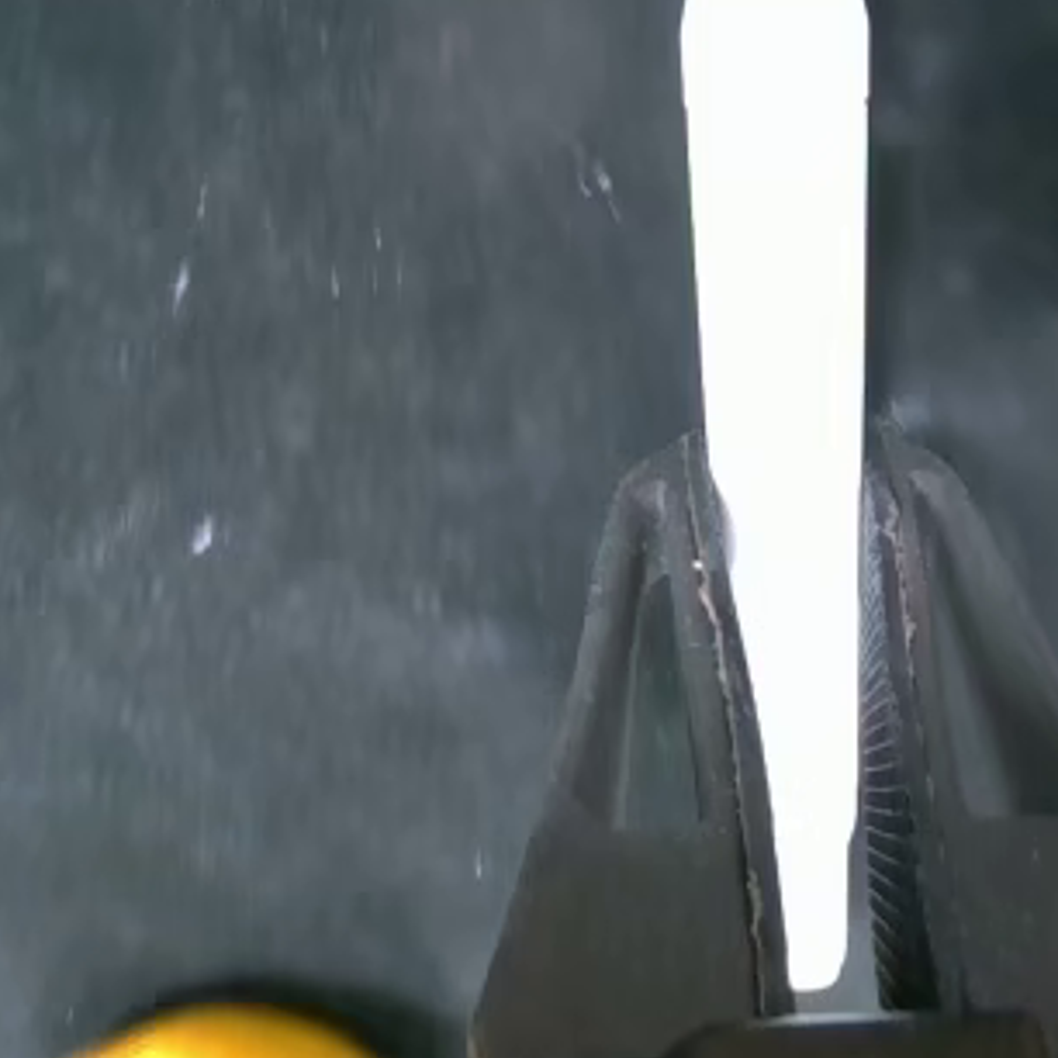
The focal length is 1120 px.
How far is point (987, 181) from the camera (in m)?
0.112
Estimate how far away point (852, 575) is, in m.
0.111
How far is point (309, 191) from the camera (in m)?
0.109
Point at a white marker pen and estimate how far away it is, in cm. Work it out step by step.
Location: (772, 309)
Edge pixels: (707, 444), (859, 444)
Size in pixels = 859 - 707 = 152 px
Actual size: about 1.4 cm
Depth = focal length * actual size / size in pixels = 1120 * 1.4 / 152 = 10.3 cm
